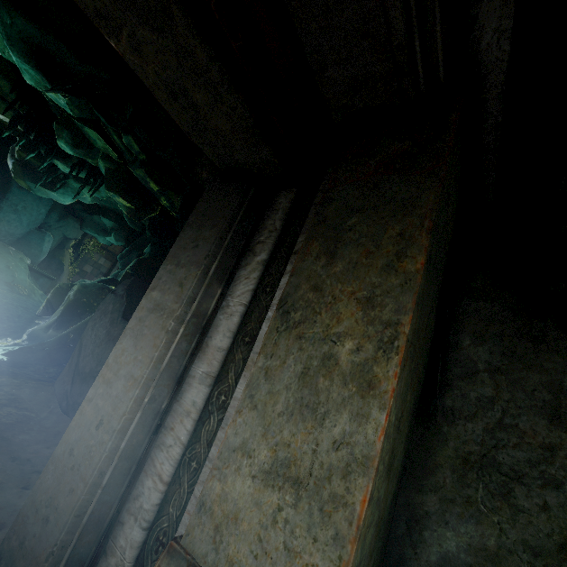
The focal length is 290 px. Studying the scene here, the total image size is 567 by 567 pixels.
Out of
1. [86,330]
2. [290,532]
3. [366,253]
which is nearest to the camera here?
[290,532]

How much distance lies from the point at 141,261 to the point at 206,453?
1805 cm

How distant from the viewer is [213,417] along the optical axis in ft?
5.26

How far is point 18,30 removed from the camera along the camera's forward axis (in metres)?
7.77

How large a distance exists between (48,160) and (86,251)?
19.7m

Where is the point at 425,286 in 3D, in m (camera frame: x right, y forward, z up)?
(0.62, 1.26, -0.01)

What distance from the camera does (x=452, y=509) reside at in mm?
1701

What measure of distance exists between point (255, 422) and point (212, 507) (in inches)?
13.2

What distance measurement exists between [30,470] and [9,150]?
22801 mm

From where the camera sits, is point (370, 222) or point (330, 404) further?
point (370, 222)

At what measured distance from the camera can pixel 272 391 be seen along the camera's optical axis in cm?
120

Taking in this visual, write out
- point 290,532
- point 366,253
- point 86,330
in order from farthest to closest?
1. point 86,330
2. point 366,253
3. point 290,532

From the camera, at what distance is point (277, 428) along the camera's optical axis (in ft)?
3.67

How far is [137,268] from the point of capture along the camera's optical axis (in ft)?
56.2

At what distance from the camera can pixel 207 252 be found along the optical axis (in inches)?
81.3

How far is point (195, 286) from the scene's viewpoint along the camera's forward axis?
1999 millimetres

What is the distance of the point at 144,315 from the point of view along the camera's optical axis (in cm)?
207

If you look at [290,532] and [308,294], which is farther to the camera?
[308,294]

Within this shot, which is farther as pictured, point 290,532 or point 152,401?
point 152,401

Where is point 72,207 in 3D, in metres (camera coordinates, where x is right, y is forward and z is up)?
(-18.07, 24.70, 6.49)

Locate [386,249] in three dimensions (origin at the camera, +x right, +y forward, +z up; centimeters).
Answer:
(45, 125, 15)

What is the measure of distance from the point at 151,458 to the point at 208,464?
42cm

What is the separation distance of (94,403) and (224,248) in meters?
1.33
